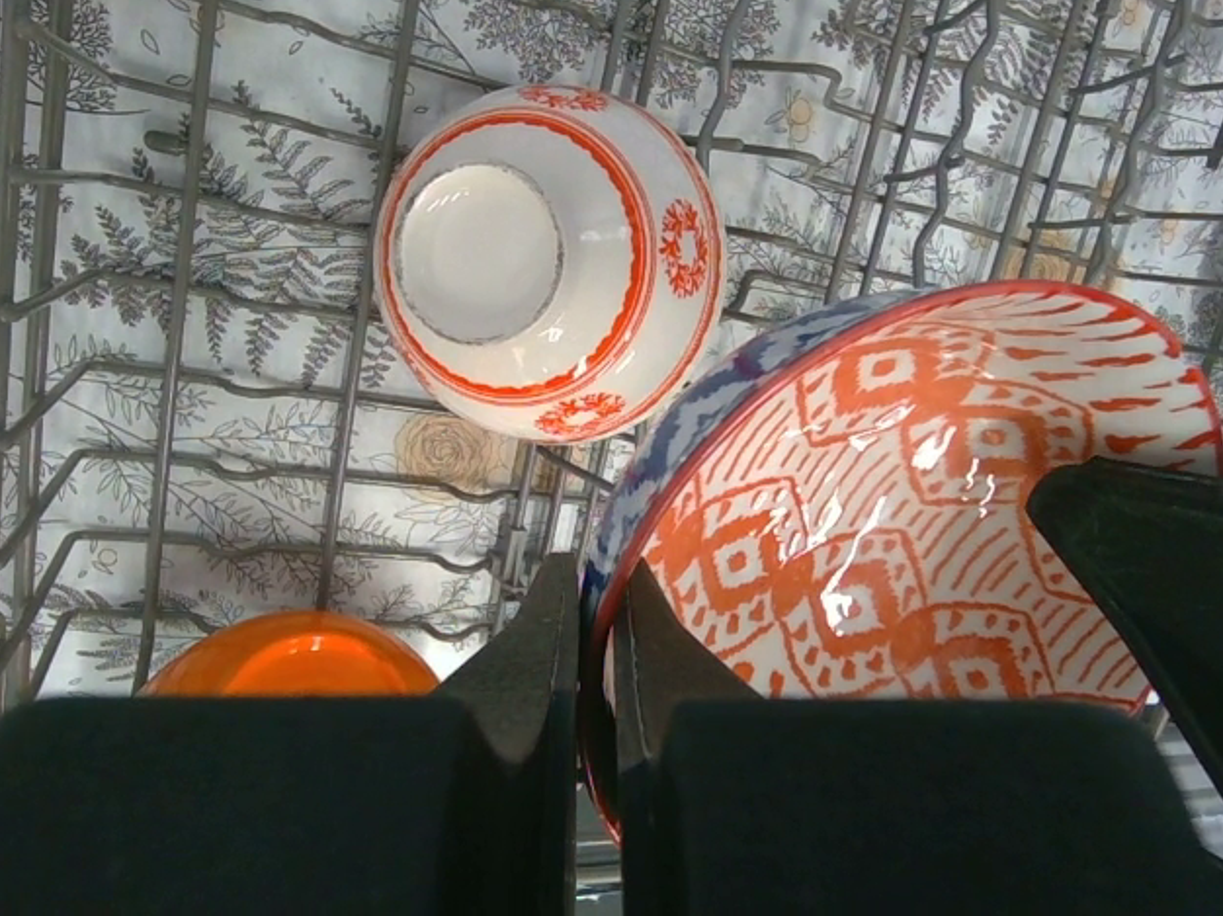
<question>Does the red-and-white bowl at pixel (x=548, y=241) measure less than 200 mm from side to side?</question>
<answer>yes</answer>
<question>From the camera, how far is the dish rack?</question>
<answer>382 mm or so.</answer>
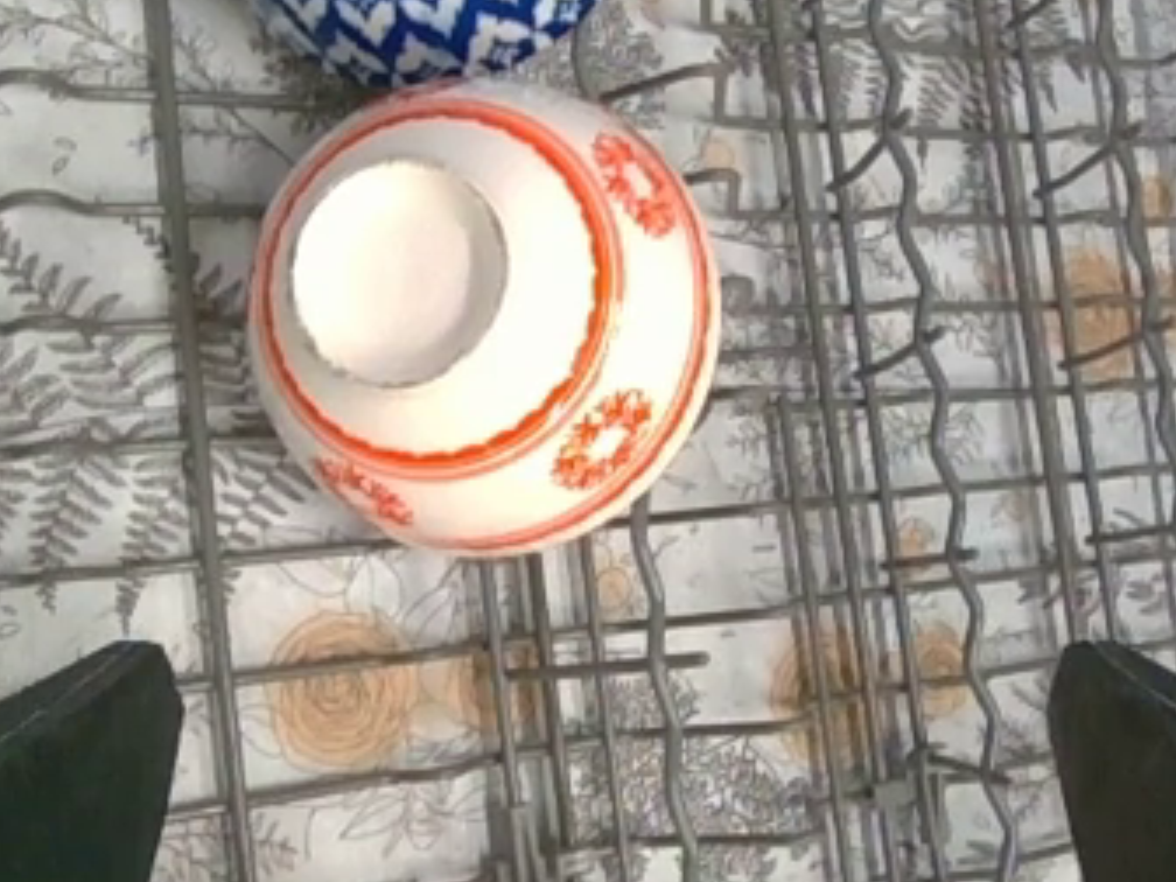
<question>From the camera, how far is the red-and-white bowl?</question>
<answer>303 mm or so.</answer>
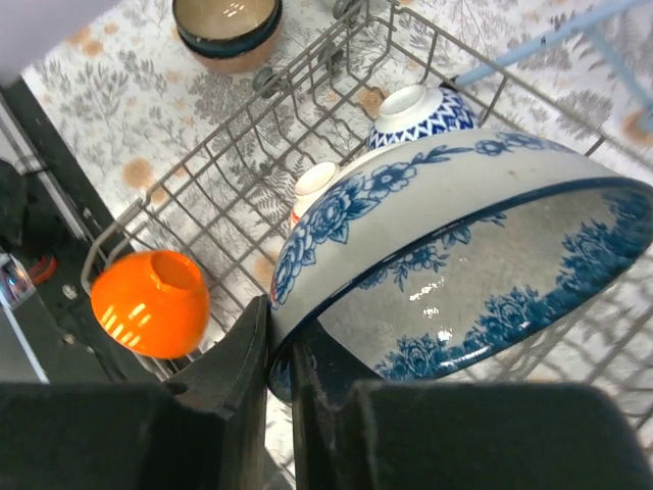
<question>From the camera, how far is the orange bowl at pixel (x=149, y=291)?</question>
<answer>388 mm or so.</answer>
